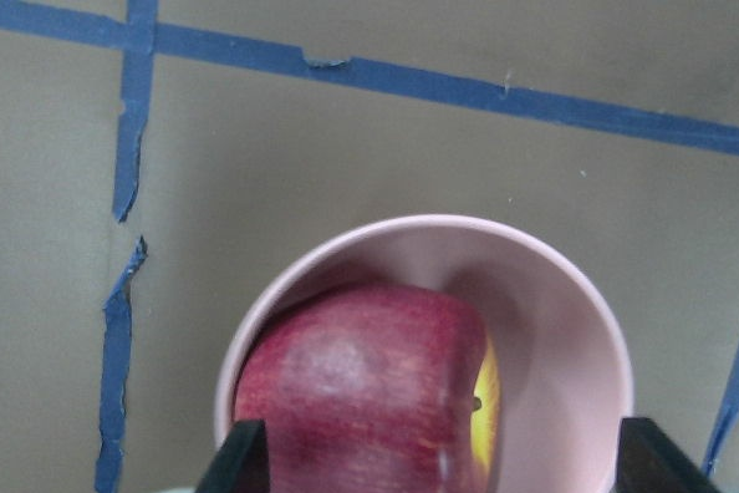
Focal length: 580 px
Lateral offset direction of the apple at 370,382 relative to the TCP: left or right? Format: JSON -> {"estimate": "left"}
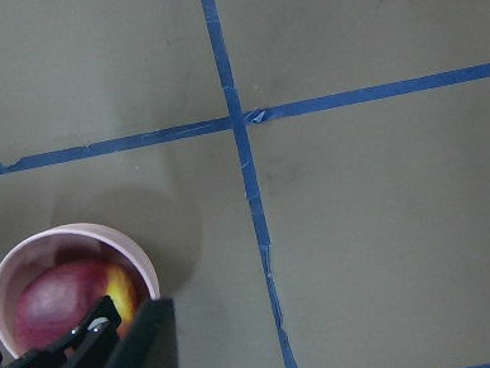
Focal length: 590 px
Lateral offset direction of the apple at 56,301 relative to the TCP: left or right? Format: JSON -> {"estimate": "left"}
